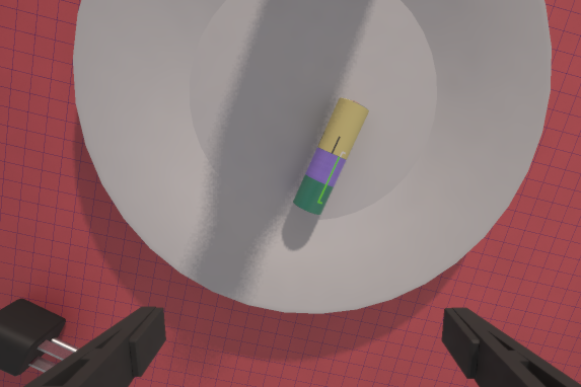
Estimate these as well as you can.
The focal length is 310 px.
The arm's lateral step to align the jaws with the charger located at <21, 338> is 6 inches to the left.
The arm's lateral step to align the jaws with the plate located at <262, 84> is 1 inch to the left.
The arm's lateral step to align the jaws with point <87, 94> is 4 inches to the left.
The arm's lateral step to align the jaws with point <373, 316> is 2 inches to the right.
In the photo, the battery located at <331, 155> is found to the right of the gripper.
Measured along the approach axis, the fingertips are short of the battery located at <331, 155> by 3 inches.
